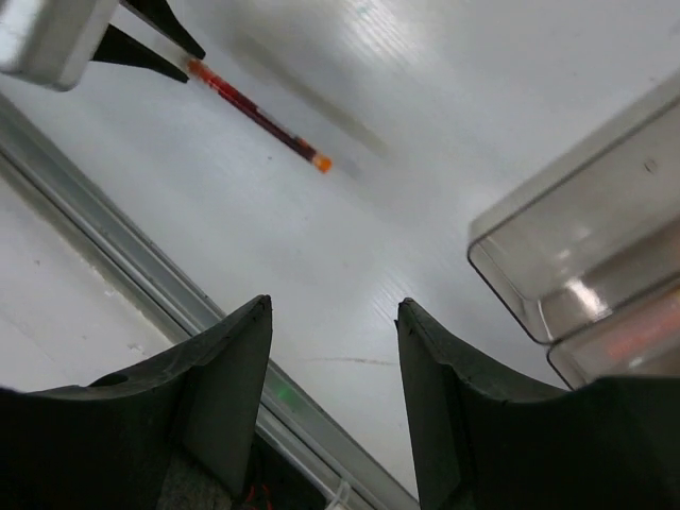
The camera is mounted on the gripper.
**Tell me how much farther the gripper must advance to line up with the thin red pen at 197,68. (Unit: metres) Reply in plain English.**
Looking down the gripper's axis, the fingertips are behind the thin red pen at 197,68 by 0.181 m.

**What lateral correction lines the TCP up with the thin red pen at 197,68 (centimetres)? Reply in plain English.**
The horizontal offset in the image from the tool tip to the thin red pen at 197,68 is 9.4 cm left.

